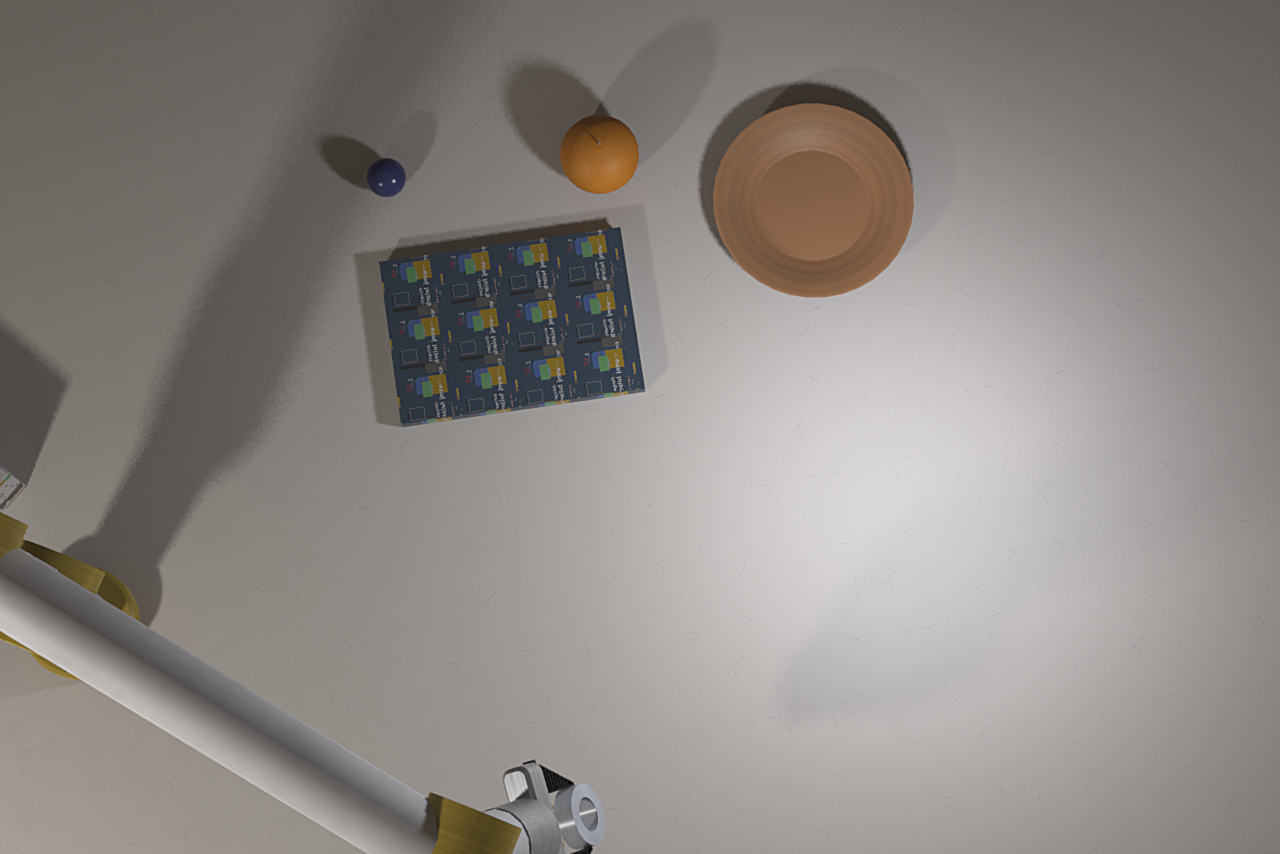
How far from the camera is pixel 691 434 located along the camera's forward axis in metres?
2.668

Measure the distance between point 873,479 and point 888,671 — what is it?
0.191 meters

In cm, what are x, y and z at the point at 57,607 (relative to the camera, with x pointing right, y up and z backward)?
(-47.0, -14.6, -216.5)

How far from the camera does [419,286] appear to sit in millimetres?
2677

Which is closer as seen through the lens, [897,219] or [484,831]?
[484,831]

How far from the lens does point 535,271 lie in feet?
8.791

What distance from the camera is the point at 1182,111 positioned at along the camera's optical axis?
273.0 centimetres

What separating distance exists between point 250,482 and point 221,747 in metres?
0.513

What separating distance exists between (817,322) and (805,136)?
0.627 ft

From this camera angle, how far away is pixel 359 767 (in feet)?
7.280

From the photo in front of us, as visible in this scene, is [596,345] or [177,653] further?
[596,345]

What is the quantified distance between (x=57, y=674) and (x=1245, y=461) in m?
1.184

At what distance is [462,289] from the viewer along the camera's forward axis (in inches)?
105.36

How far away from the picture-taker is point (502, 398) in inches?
104.57

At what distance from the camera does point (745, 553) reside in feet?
8.682

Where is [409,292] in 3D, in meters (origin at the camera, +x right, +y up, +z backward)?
(-0.230, 0.134, -2.675)

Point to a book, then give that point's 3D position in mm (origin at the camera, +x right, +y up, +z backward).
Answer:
(511, 327), at (-128, 99, -2669)
